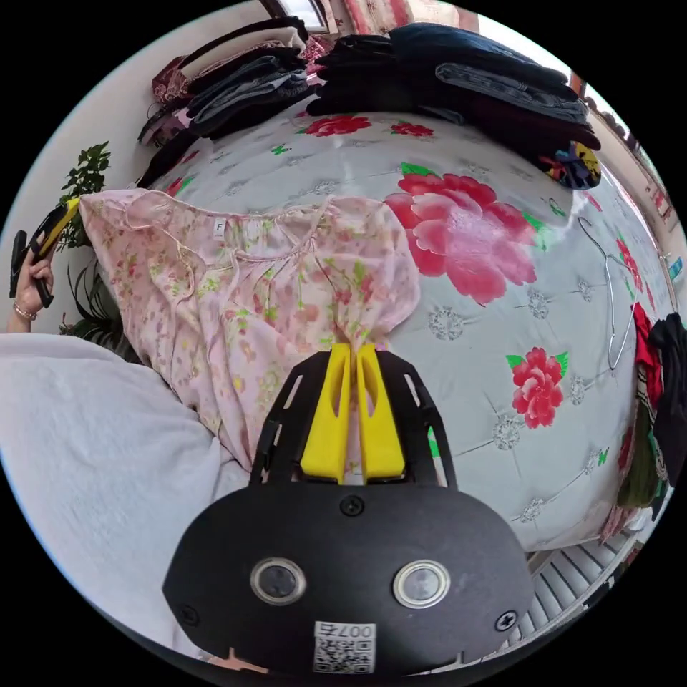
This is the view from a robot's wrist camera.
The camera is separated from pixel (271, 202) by 9.0 inches.
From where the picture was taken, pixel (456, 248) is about 6.6 inches away.
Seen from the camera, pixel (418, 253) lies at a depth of 6.9 inches.
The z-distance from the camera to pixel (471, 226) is 6.7 inches.
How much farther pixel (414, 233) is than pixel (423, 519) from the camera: 5.5 inches.
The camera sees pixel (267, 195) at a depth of 9.1 inches.
